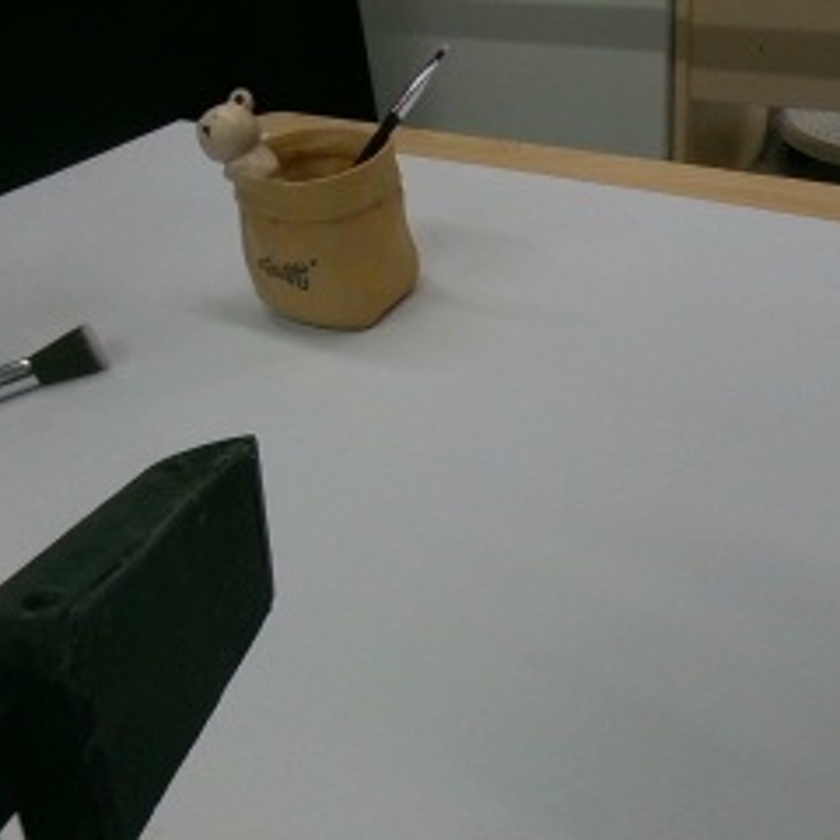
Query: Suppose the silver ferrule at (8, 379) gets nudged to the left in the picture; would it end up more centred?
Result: no
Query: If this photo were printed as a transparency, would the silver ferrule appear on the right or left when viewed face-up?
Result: left
